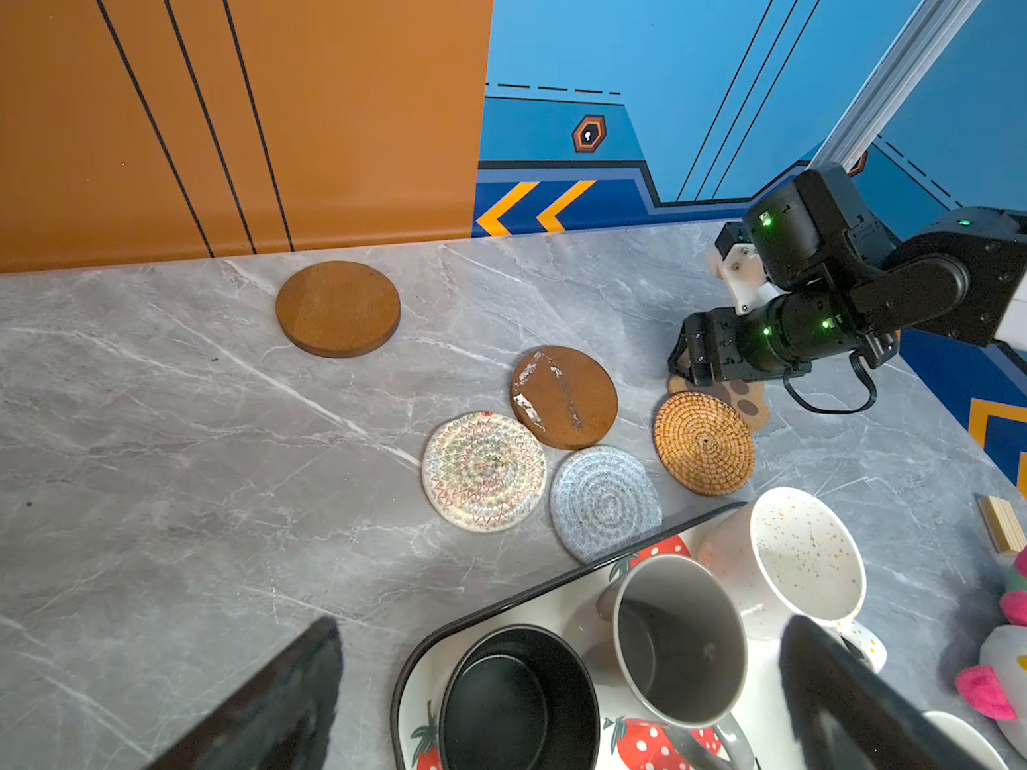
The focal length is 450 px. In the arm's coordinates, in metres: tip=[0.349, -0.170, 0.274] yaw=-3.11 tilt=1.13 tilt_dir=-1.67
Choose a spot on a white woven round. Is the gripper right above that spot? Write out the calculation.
White woven round: pixel (483, 456)
Going straight down, the gripper lands at: (459, 715)
Offset right in the image ≈ -0.001 m
Offset up in the image ≈ 0.176 m
Image right, in the arm's axes = (cos(yaw), sin(yaw)) = (cos(-3.11), sin(-3.11)) = (-1.000, -0.032)
Image up, in the arm's axes = (-sin(yaw), cos(yaw)) = (0.032, -1.000)
Move = offset right × image right + offset up × image up = -0.001 × (-1.000, -0.032) + 0.176 × (0.032, -1.000) = (0.007, -0.176) m
Goal = tip + move = (0.349, -0.170) + (0.007, -0.176) = (0.356, -0.346) m
Distance to move = √(0.007² + (-0.176)²) = 0.176 m
Lined up (within 0.02 m)? 0.176 ≥ 0.02, so no
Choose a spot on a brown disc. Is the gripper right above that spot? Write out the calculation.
Brown disc: pixel (337, 307)
Going straight down, the gripper lands at: (459, 715)
Offset right in the image ≈ -0.154 m
Offset up in the image ≈ 0.303 m
Image right, in the arm's axes = (cos(yaw), sin(yaw)) = (cos(-3.11), sin(-3.11)) = (-1.000, -0.032)
Image up, in the arm's axes = (-sin(yaw), cos(yaw)) = (0.032, -1.000)
Move = offset right × image right + offset up × image up = -0.154 × (-1.000, -0.032) + 0.303 × (0.032, -1.000) = (0.164, -0.298) m
Goal = tip + move = (0.349, -0.170) + (0.164, -0.298) = (0.513, -0.468) m
Distance to move = √(0.164² + (-0.298)²) = 0.340 m
Lined up (within 0.02 m)? 0.340 ≥ 0.02, so no
